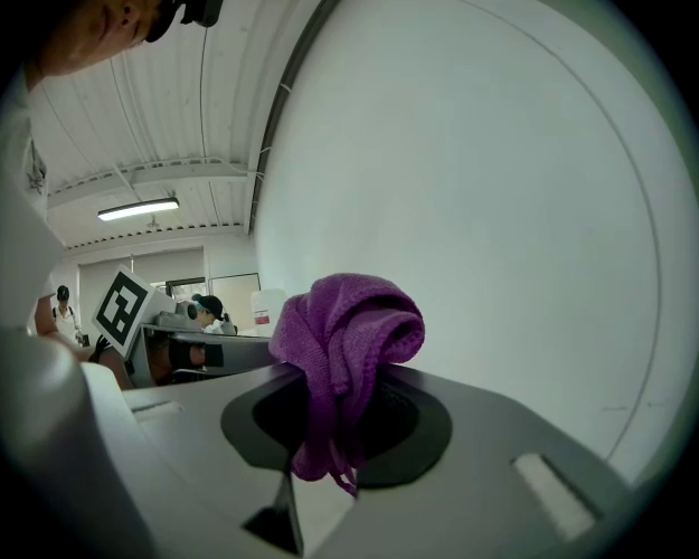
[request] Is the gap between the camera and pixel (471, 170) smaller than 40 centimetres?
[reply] Yes.
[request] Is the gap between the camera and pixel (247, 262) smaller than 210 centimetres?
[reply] No.
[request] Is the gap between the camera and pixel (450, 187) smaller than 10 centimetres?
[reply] No.
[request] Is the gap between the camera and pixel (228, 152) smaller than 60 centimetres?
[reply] No.
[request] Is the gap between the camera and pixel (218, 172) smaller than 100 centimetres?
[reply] No.
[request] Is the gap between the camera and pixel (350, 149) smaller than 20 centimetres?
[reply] No.
